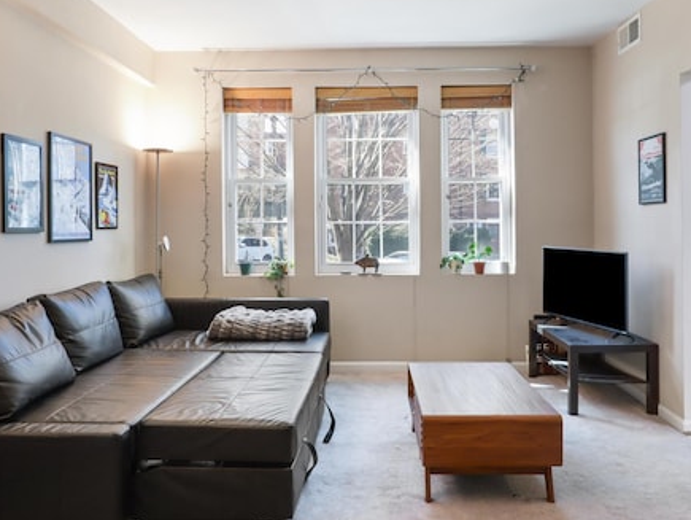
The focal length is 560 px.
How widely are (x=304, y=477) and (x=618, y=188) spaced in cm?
320

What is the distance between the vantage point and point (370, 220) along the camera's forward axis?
4889 millimetres

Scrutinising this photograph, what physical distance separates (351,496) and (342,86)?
336cm

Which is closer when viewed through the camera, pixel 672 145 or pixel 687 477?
pixel 687 477

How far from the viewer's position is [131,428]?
2331 millimetres

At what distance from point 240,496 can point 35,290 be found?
1883mm

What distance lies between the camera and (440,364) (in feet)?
11.3

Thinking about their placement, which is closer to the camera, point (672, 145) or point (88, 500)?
point (88, 500)

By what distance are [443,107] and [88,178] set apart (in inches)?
112

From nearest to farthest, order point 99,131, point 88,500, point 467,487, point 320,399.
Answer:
point 88,500, point 467,487, point 320,399, point 99,131

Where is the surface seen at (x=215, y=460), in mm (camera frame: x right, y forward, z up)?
(-531, 2338, -817)

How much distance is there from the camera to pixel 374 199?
4.87m

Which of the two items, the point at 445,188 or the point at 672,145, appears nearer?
the point at 672,145

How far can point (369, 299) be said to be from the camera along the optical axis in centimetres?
481

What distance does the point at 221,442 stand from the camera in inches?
91.4

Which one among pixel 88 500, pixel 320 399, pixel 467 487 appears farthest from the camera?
pixel 320 399

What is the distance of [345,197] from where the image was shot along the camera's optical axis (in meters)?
4.88

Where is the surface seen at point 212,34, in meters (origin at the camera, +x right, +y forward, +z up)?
(-1.03, 4.33, 1.75)

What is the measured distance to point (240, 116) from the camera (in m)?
4.93

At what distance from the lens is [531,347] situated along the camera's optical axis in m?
4.50

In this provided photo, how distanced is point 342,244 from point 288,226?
0.49 meters

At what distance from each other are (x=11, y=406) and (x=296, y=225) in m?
2.80

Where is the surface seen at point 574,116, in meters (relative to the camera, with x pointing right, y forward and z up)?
(1.95, 4.66, 1.22)
